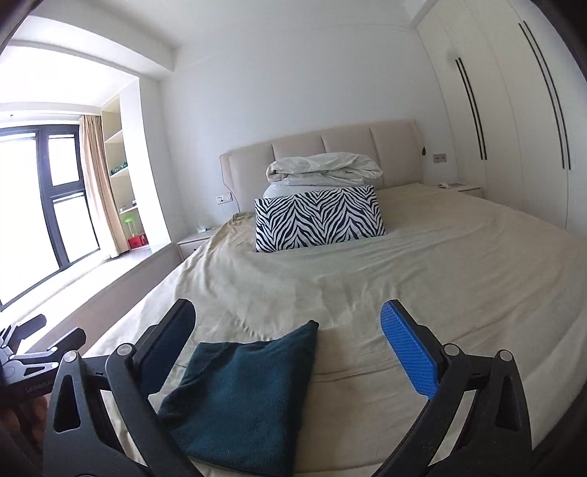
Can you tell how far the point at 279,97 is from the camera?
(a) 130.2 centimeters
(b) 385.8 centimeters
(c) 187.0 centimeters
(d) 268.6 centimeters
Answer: c
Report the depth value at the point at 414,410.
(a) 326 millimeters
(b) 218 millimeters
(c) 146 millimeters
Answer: b
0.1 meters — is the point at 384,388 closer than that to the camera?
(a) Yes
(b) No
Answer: b
